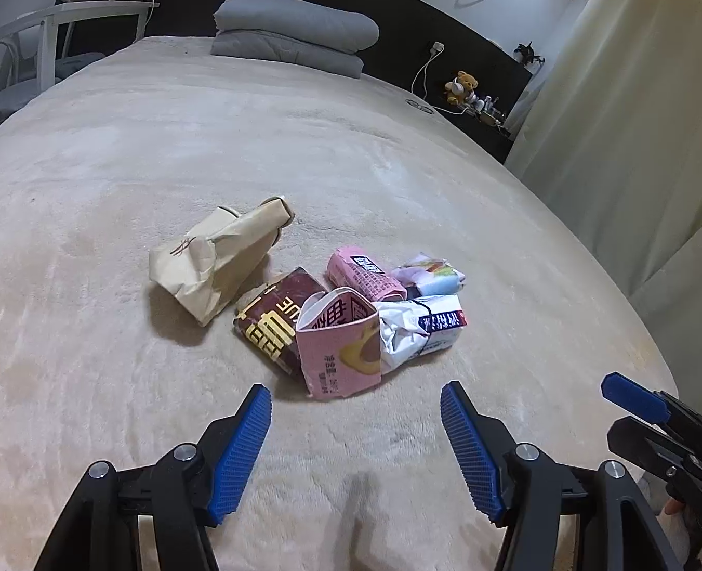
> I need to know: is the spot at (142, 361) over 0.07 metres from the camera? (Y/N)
Y
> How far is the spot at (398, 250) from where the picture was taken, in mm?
Around 295 millimetres
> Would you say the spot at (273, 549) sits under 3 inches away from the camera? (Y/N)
N
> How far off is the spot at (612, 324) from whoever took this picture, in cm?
Around 46.7 centimetres
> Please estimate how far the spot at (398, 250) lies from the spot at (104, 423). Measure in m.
Around 0.267 metres
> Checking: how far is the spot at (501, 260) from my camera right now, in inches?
Around 15.7 inches
